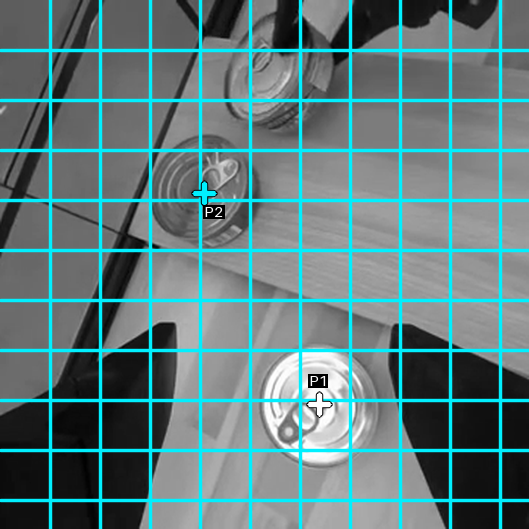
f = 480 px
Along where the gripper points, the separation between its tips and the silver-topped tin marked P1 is 18.7 centimetres.
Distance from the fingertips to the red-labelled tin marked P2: 27.2 centimetres.
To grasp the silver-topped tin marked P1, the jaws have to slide right.
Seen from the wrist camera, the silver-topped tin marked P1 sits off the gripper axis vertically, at 14.9 centimetres down.
